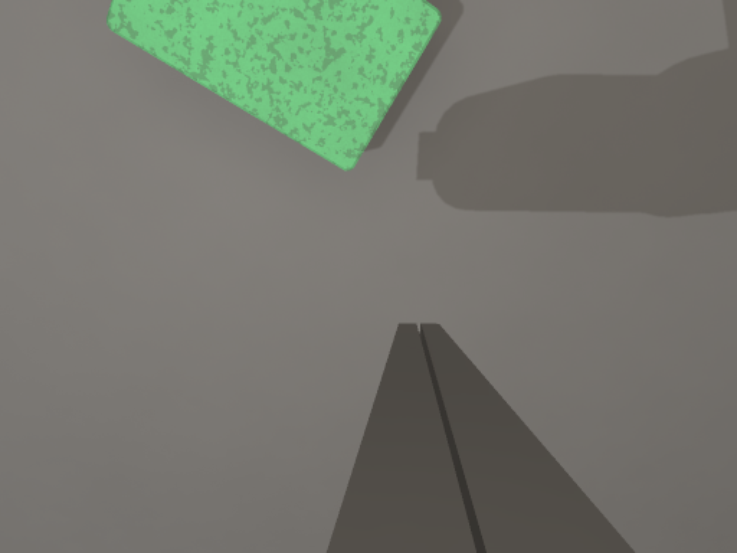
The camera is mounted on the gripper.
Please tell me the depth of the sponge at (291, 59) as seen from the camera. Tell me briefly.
Estimated at 159 mm.
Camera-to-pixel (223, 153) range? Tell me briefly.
203 mm, roughly.
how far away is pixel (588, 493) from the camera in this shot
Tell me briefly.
298 mm, roughly.
